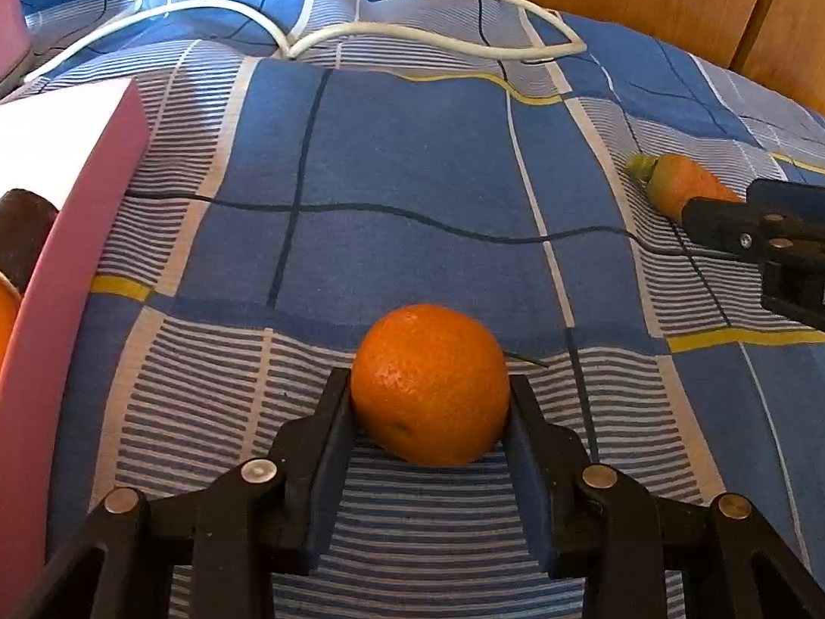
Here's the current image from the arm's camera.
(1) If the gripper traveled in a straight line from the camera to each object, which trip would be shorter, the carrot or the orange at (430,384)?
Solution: The orange.
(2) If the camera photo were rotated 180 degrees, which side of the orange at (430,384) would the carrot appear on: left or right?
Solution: Left.
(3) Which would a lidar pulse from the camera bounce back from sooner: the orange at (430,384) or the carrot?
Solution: The orange.
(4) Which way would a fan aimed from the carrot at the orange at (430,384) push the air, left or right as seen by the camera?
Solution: Left.
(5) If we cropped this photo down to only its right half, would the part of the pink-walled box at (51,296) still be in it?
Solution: No.
